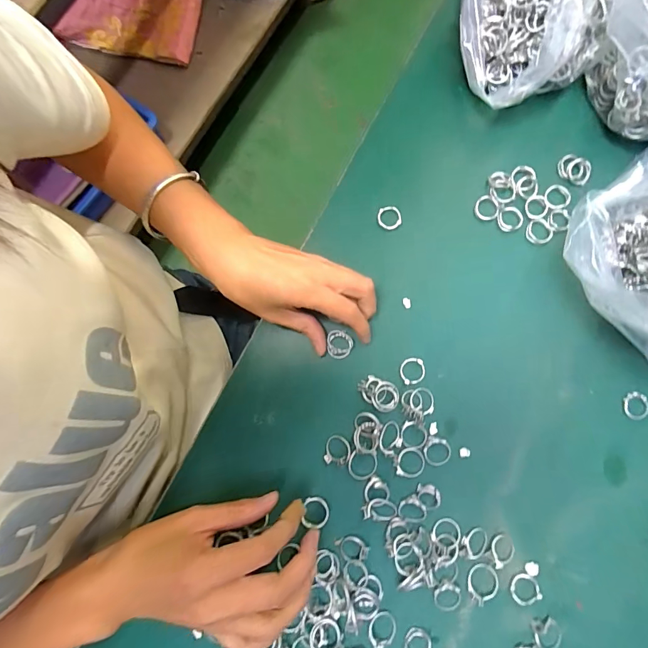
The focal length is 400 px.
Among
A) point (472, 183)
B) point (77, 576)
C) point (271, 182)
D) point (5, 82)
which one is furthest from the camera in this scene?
point (271, 182)

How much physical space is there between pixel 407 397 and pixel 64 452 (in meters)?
0.222

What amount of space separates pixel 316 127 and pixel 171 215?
3.287 feet

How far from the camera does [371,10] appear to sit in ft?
3.874

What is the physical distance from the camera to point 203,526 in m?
0.278

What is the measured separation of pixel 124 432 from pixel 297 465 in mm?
129

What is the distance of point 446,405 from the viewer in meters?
0.318

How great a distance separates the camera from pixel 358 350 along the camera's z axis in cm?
33.6

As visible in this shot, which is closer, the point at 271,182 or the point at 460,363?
the point at 460,363

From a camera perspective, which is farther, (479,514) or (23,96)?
(479,514)

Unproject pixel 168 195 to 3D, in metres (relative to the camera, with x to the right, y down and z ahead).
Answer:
(-0.115, -0.098, 0.312)

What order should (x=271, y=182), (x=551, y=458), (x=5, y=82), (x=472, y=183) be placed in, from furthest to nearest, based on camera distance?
(x=271, y=182) → (x=472, y=183) → (x=551, y=458) → (x=5, y=82)

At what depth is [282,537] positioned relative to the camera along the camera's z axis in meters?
0.267

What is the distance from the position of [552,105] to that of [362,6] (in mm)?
1157

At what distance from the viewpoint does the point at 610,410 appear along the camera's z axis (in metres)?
0.300

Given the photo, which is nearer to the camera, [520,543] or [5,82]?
[5,82]

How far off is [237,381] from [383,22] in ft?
4.240

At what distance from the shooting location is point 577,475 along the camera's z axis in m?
0.301

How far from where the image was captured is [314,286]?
0.284m

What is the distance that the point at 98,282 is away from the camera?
9.61 inches

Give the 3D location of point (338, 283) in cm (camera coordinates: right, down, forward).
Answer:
(1.4, -3.1, 29.8)

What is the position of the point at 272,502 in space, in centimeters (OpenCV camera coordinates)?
(-3.3, 12.5, 29.0)

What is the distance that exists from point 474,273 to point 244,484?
0.840ft
